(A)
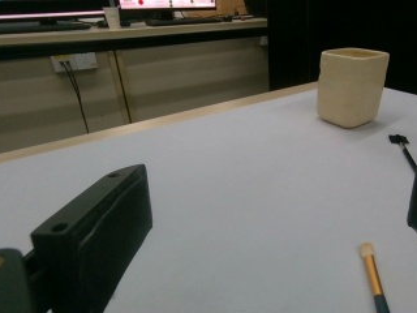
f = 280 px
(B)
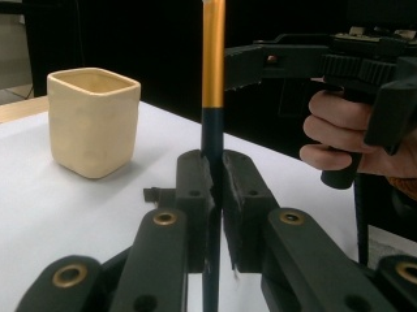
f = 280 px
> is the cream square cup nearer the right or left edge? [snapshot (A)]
right
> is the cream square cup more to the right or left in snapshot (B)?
left
